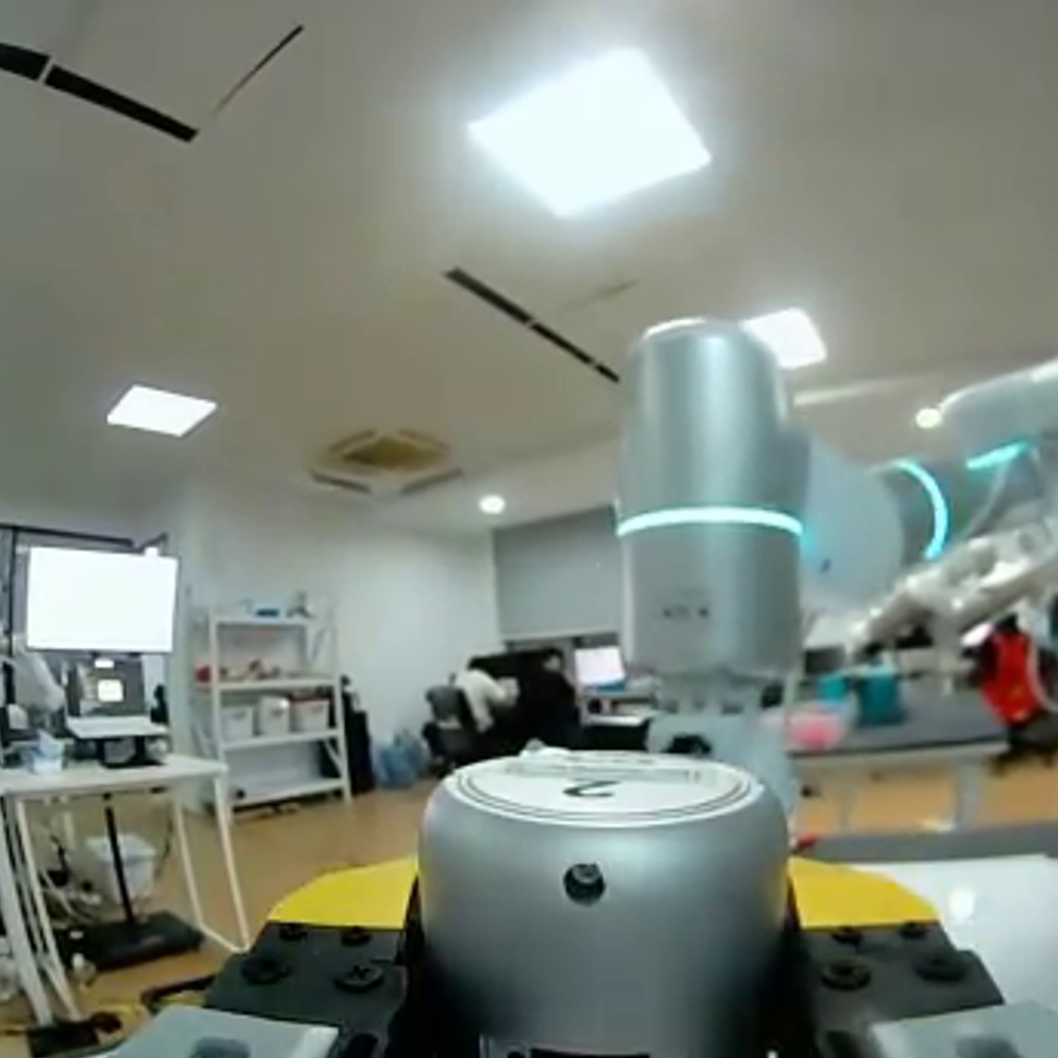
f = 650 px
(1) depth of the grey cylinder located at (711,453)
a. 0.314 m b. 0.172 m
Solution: a. 0.314 m
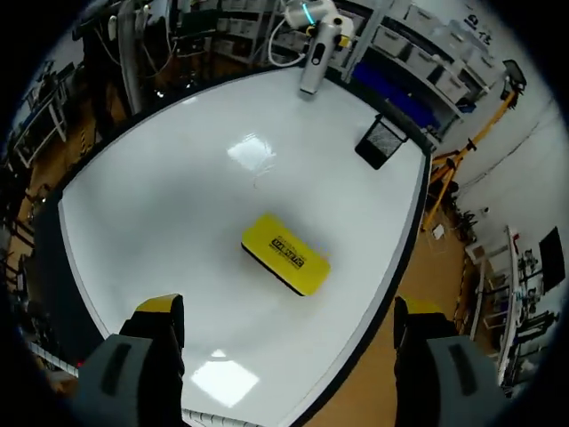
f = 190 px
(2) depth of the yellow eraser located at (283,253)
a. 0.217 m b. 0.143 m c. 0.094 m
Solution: a. 0.217 m
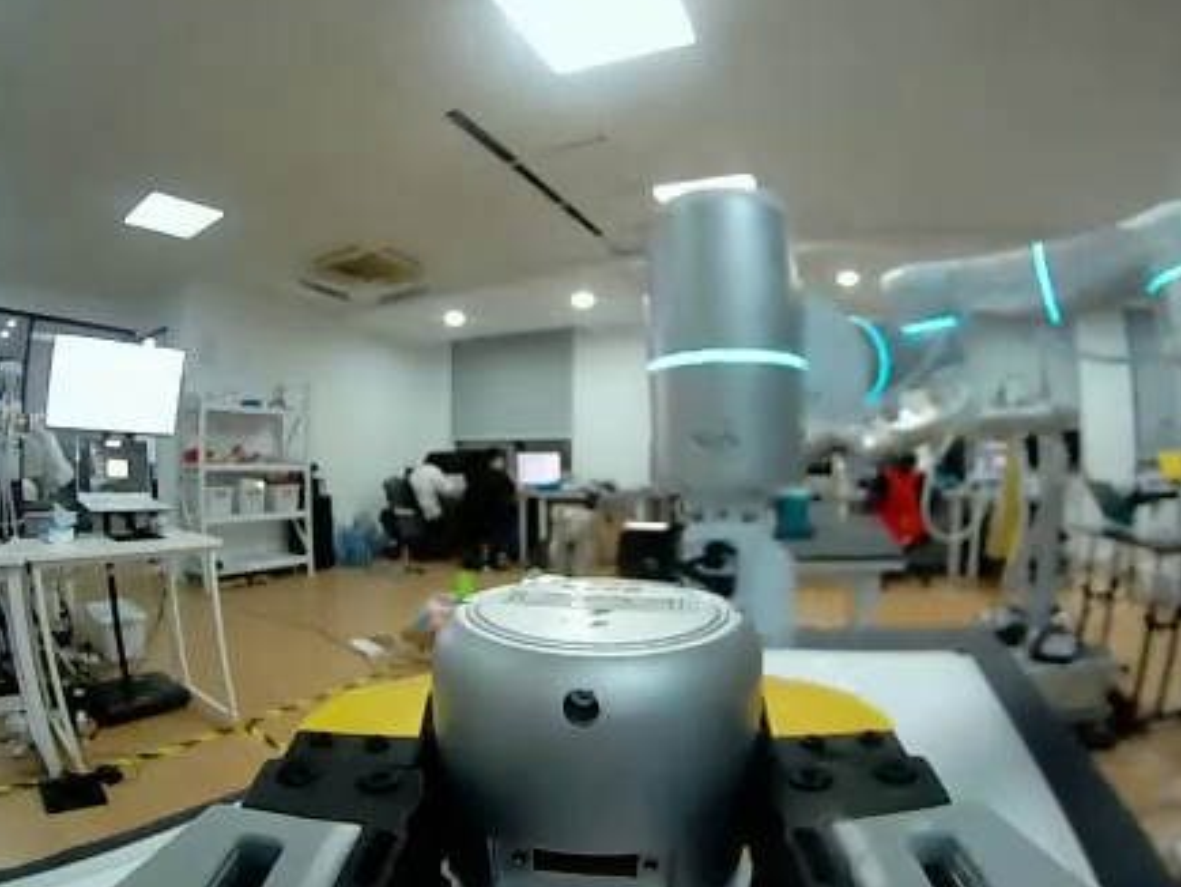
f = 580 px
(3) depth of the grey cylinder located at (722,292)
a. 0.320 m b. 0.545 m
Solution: a. 0.320 m
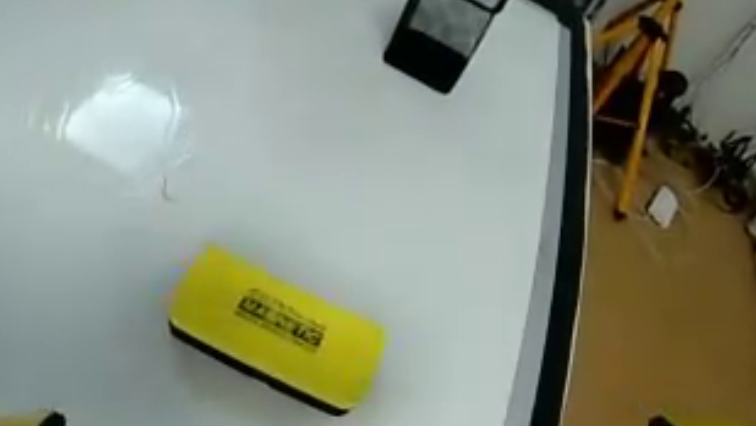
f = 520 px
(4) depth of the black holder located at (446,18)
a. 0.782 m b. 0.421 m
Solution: b. 0.421 m
